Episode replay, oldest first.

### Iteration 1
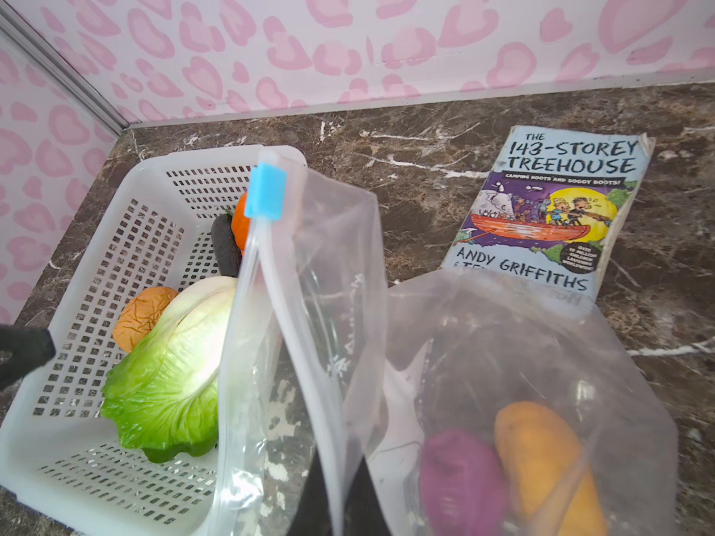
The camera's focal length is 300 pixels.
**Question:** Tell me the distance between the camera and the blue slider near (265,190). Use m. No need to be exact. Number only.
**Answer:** 0.08

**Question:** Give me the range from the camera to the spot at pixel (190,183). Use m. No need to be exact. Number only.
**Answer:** 0.39

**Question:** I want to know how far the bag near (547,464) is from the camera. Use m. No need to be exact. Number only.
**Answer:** 0.23


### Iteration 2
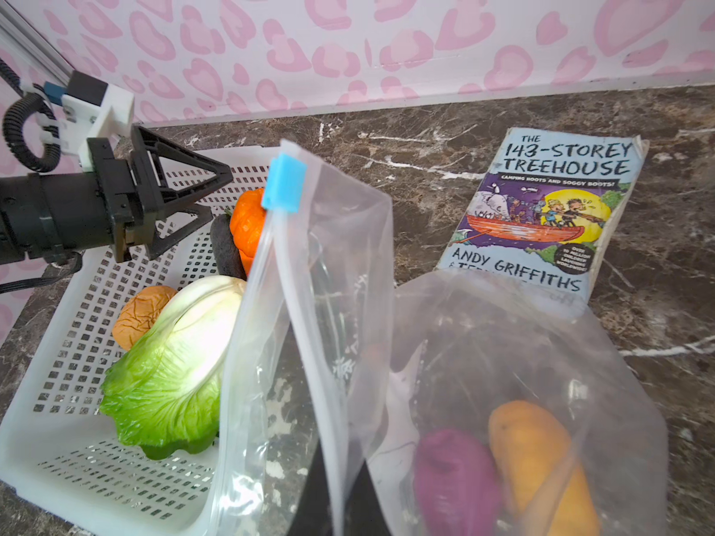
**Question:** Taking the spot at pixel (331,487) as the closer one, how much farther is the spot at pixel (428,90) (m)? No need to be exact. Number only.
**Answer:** 0.41

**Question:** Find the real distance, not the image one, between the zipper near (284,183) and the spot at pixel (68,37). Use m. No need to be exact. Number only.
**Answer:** 0.73

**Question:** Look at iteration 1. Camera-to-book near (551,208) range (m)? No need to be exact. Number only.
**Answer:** 0.32


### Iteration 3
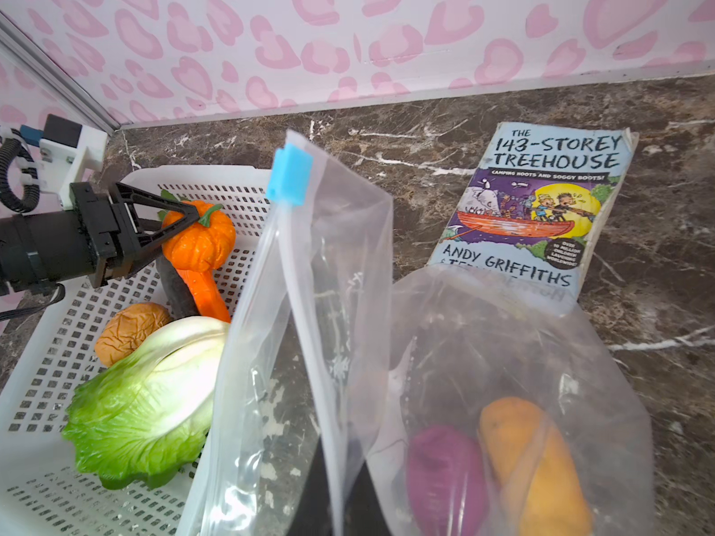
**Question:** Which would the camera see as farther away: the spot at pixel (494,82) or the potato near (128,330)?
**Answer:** spot at pixel (494,82)


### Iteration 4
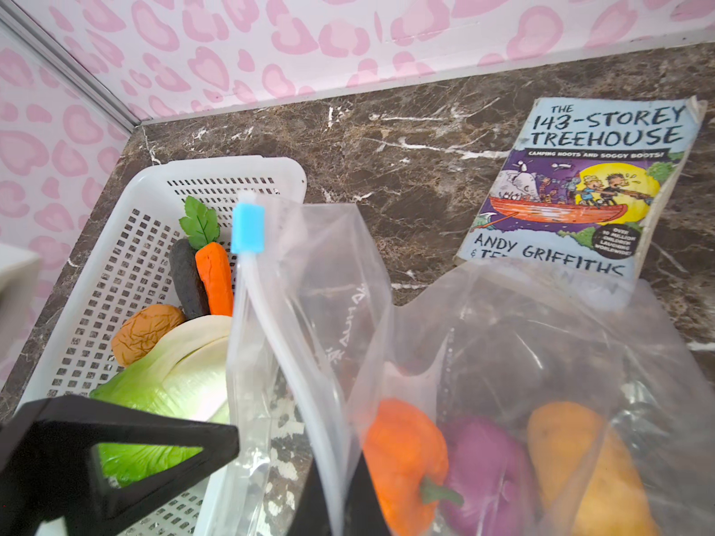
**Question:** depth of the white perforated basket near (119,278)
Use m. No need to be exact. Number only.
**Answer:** 0.35


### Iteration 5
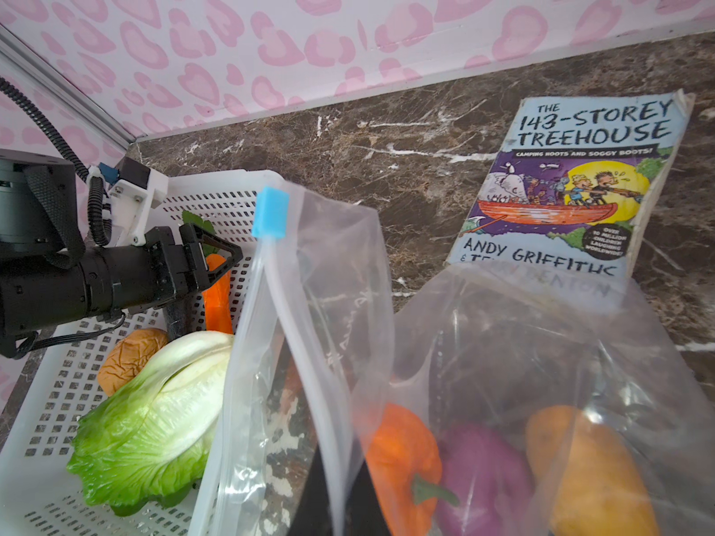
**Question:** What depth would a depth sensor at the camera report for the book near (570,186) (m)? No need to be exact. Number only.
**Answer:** 0.28

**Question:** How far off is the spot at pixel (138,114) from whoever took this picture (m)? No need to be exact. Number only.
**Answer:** 0.60

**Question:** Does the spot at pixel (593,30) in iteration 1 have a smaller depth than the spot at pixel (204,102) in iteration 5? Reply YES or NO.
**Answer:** YES

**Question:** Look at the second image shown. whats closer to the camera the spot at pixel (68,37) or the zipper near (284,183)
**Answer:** zipper near (284,183)


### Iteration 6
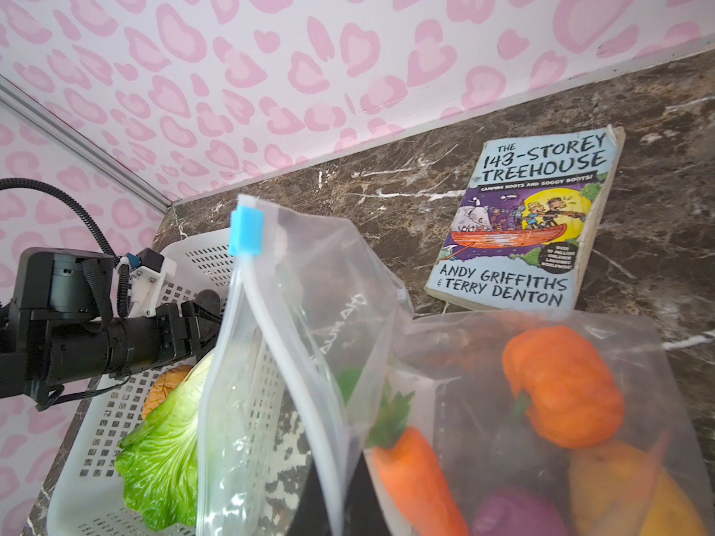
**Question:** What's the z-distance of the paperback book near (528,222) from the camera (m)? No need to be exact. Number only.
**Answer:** 0.32

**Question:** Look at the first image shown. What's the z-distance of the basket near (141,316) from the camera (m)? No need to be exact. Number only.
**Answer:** 0.34

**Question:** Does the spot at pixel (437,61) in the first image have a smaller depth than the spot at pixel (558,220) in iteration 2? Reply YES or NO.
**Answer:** NO

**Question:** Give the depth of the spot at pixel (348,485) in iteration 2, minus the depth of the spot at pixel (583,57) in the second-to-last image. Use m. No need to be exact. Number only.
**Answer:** -0.29

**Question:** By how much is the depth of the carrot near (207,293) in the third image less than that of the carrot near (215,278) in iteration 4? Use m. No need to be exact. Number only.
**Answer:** 0.05

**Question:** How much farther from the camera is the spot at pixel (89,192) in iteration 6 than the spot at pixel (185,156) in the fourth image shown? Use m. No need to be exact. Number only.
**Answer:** 0.11

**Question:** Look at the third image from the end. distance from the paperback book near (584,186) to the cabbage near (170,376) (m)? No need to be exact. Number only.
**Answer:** 0.40

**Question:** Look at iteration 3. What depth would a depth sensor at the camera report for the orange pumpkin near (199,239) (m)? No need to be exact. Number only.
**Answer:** 0.31

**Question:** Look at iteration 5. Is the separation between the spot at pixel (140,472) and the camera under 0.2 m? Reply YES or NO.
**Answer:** NO

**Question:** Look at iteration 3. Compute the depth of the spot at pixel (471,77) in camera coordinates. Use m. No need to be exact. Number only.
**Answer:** 0.45

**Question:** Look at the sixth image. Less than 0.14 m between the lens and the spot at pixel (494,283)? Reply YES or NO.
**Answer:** NO

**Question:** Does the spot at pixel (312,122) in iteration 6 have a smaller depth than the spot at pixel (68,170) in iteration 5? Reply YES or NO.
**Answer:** NO

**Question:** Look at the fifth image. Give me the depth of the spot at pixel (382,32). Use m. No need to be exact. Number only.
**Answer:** 0.40

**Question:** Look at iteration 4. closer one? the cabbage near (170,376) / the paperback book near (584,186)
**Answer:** cabbage

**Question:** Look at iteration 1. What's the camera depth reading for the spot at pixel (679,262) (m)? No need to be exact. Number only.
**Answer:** 0.30

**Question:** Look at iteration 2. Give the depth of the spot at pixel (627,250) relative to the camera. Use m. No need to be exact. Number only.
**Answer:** 0.32

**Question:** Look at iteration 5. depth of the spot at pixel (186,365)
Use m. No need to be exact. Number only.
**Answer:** 0.26

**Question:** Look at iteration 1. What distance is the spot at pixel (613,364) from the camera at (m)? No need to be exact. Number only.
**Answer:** 0.28

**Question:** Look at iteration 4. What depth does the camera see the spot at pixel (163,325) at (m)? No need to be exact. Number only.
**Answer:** 0.34

